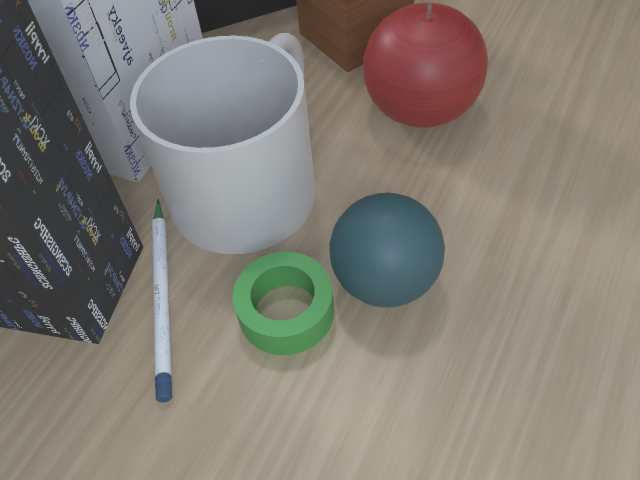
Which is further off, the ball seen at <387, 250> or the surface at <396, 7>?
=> The surface at <396, 7>
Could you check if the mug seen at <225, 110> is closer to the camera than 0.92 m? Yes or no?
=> Yes
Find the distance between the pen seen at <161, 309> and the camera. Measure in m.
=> Roughly 0.338 m
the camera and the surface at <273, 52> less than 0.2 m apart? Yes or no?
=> No
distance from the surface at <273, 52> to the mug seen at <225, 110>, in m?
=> Roughly 0.059 m
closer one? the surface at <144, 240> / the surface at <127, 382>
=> The surface at <127, 382>
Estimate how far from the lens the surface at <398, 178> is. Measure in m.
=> Roughly 0.391 m
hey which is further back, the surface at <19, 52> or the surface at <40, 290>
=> The surface at <40, 290>
